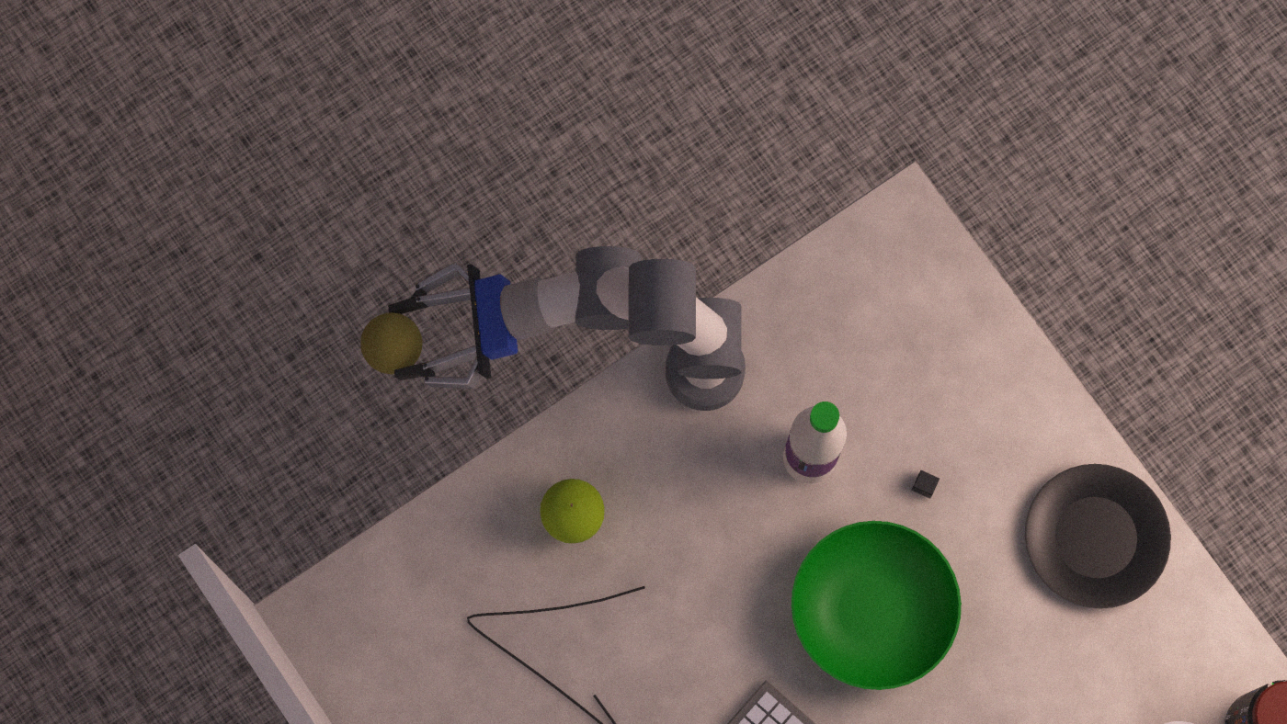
Please determine how far apart the ball at (391, 343) and the block at (925, 484) are. [meters] Number only.
0.62
How far away does the bowl at (876, 605) sit from the point where this was shot, in meters? Number only.
2.96
Tell me the distance from the viewpoint to the surface at (768, 435). [meters] Number only.
3.00
How far away does the block at (925, 484) sit from the point where this was shot, in meters? Number only.
2.97
For this image, determine the depth of the ball at (391, 343). [meters] Number only.
2.85
Which is the more distant of the surface at (700, 299) and the surface at (911, 60)?
surface at (911, 60)
Who's closer to the camera, the surface at (1165, 704) or the surface at (9, 484)?
surface at (1165, 704)
